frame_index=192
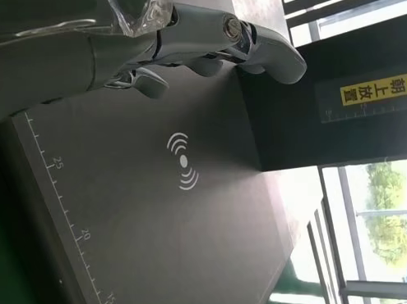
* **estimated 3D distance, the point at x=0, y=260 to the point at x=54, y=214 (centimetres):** 3.8
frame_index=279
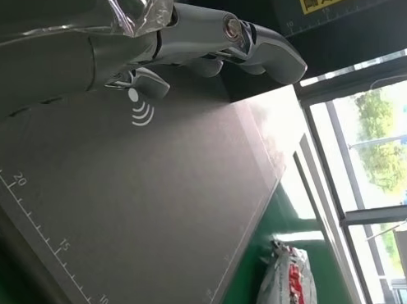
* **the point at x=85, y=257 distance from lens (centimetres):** 23.1
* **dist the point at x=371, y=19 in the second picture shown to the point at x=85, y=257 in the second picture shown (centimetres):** 33.1
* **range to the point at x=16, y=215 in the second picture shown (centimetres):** 19.9
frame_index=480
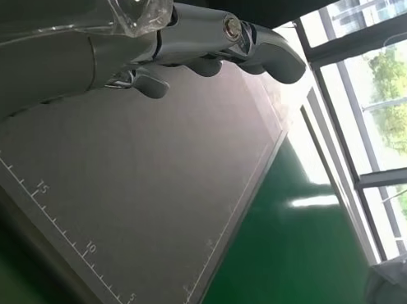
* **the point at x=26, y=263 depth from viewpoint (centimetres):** 20.3
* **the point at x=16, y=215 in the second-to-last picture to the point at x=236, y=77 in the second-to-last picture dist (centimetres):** 30.7
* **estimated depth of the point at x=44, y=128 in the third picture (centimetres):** 21.6
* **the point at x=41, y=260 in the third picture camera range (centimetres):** 20.3
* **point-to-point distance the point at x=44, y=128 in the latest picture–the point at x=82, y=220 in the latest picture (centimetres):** 6.1
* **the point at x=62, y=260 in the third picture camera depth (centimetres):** 20.8
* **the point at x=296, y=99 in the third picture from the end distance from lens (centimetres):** 42.4
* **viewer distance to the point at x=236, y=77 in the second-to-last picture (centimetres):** 43.8
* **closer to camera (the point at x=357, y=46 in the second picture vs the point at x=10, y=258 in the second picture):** point at x=10, y=258 in the second picture
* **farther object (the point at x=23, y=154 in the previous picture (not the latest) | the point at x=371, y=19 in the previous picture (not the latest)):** point at x=371, y=19 in the previous picture (not the latest)
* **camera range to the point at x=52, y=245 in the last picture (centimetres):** 20.4
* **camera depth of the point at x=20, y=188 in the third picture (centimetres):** 19.6
